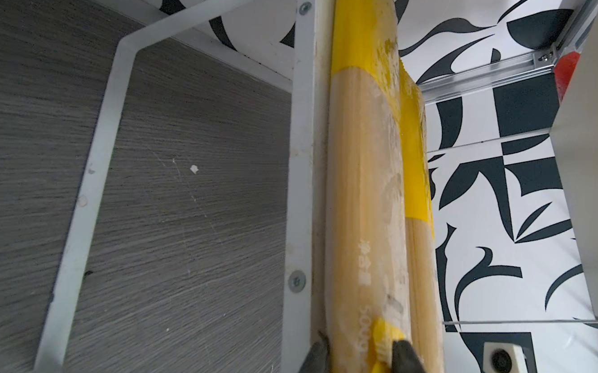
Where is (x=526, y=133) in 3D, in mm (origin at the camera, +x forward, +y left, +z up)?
(497, -432, 94)

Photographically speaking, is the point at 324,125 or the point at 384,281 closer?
the point at 384,281

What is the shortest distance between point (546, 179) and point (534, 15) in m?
0.281

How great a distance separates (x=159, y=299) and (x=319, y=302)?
0.178 metres

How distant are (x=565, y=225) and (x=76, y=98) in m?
0.686

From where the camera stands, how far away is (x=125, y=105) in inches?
9.85

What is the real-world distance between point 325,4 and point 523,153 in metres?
0.543

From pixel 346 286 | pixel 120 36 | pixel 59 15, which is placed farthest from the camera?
pixel 120 36

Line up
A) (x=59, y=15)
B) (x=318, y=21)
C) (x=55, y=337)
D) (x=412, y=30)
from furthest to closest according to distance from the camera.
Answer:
(x=412, y=30) → (x=59, y=15) → (x=55, y=337) → (x=318, y=21)

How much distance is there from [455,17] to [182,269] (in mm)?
418

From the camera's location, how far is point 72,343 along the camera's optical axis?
20.2cm

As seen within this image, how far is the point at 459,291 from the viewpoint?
0.573 metres

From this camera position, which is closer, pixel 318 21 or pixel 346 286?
pixel 346 286

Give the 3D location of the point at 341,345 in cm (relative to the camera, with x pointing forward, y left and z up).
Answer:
(8.9, -1.4, -4.4)

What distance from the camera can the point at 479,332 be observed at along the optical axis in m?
0.553

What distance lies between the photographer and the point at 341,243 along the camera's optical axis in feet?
0.336

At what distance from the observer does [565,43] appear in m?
0.402

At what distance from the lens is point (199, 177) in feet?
0.962

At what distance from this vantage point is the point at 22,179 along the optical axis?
7.78 inches

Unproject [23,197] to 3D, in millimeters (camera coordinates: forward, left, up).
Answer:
(197, 144, -6)

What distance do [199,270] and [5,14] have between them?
0.619 ft

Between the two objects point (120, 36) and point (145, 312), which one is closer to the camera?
point (145, 312)

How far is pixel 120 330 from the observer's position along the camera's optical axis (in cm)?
22.3
